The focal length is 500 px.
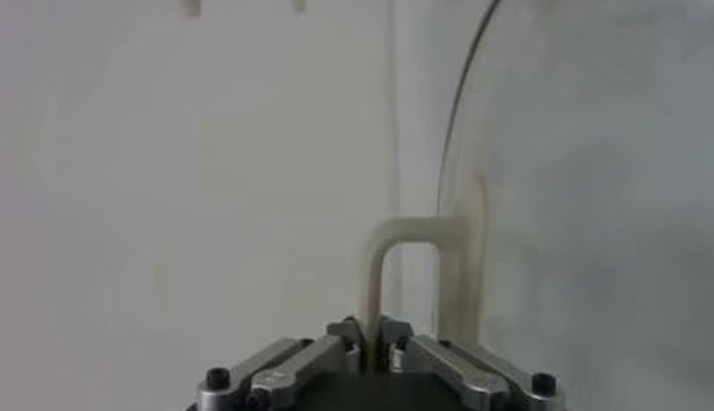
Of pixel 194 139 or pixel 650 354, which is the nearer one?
pixel 650 354

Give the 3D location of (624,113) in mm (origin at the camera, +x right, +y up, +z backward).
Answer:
(114, 39, -211)

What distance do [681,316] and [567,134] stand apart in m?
0.10

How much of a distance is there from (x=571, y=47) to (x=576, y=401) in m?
0.18

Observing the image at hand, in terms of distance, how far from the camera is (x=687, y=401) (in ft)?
0.63

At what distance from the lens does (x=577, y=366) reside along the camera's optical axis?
256 millimetres

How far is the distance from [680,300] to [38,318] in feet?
2.02

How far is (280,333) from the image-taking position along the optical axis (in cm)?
58.7

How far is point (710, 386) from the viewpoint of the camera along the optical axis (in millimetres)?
181

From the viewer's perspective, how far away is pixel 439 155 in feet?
1.47

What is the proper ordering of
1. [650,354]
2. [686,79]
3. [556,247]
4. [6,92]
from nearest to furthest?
[686,79] < [650,354] < [556,247] < [6,92]

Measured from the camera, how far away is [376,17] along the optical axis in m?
0.59

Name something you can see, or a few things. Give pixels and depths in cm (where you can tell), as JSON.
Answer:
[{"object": "handle", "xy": [373, 270]}, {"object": "cover", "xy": [648, 194], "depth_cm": 20.2}]

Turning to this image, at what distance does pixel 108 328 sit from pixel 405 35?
0.47 m

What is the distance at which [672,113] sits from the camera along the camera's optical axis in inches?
7.37

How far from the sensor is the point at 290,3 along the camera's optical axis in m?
0.58

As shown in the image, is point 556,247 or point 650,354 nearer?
point 650,354

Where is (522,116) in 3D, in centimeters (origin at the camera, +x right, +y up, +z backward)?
(9.7, 5.2, -29.3)
